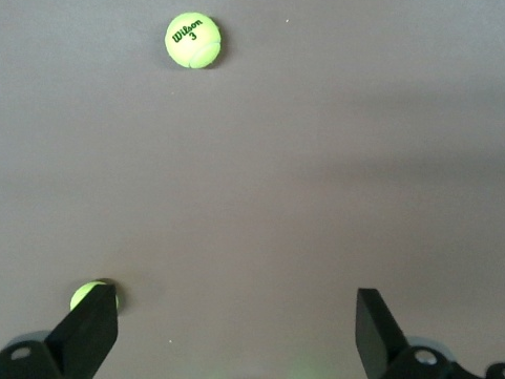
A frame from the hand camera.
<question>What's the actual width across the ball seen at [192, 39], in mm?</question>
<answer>Around 66 millimeters, I'd say.</answer>
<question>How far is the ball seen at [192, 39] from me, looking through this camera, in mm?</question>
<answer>It's about 485 millimeters away.</answer>
